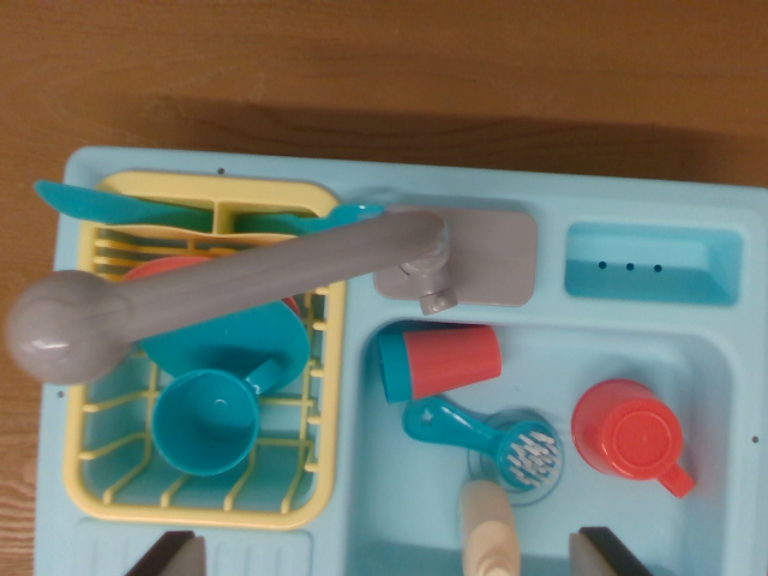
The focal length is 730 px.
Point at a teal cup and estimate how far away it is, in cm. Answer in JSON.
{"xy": [207, 411], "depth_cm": 44.0}
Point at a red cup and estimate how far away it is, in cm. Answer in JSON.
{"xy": [628, 432], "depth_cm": 40.8}
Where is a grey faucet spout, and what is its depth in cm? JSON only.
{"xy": [73, 327], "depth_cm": 19.8}
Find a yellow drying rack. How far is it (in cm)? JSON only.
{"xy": [108, 255], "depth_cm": 40.4}
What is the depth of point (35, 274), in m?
0.501
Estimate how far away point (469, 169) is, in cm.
39.9
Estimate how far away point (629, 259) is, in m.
0.430
